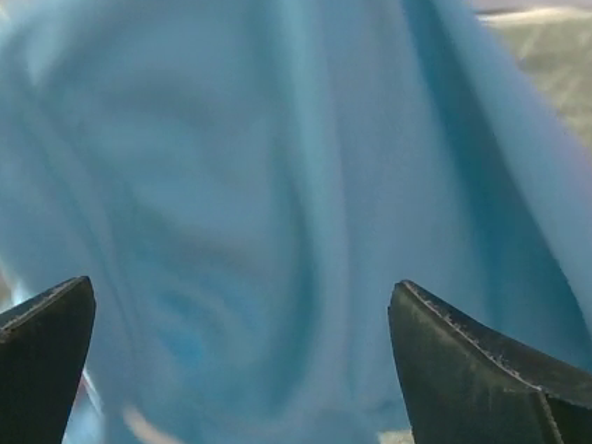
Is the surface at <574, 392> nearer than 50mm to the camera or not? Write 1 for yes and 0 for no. 0
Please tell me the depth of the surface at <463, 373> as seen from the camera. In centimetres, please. 10cm.
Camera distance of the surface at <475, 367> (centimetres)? 9cm.
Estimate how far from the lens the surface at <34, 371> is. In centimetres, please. 11cm.
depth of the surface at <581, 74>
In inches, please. 24in.
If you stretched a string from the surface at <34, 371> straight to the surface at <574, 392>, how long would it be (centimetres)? 10cm.
